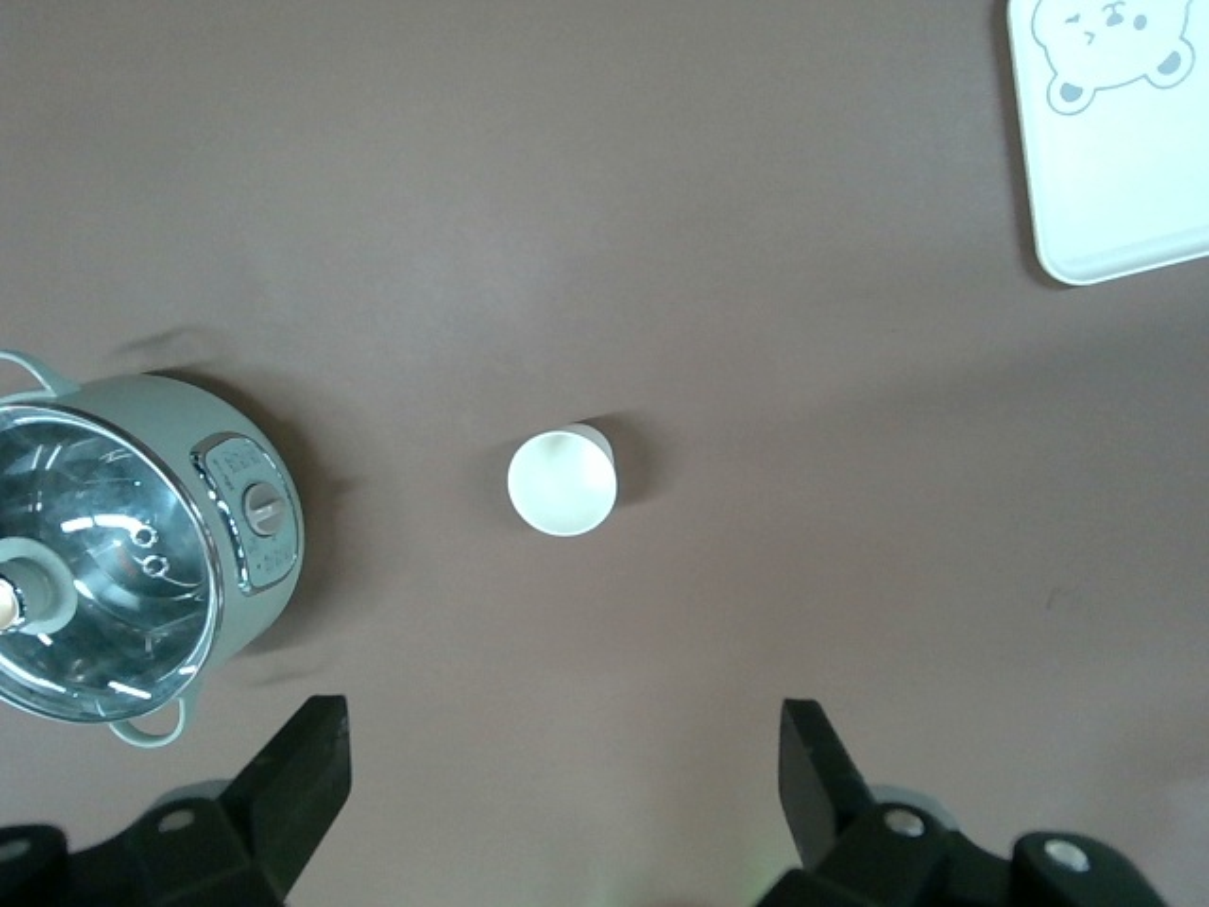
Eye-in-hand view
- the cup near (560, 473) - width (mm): 75
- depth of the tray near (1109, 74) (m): 0.50
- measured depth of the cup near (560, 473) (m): 0.51
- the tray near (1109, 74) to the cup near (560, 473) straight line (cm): 47
